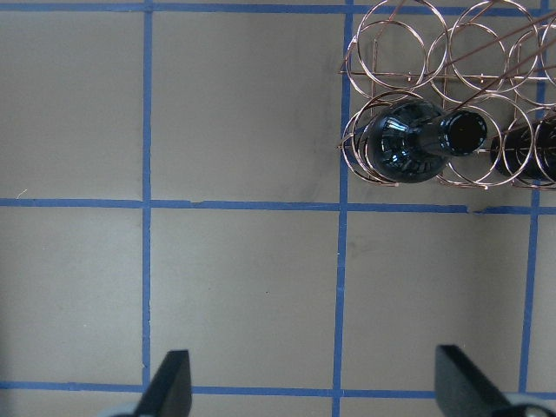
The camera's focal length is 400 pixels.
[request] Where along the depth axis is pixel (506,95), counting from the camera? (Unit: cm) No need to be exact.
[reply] approximately 49cm
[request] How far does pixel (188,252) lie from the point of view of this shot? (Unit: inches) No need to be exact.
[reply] approximately 20in
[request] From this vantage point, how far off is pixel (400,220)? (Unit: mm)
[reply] approximately 501mm
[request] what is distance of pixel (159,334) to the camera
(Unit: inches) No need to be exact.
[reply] approximately 20in
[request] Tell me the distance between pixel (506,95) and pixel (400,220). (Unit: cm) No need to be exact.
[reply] approximately 20cm
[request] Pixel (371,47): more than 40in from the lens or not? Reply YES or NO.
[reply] NO
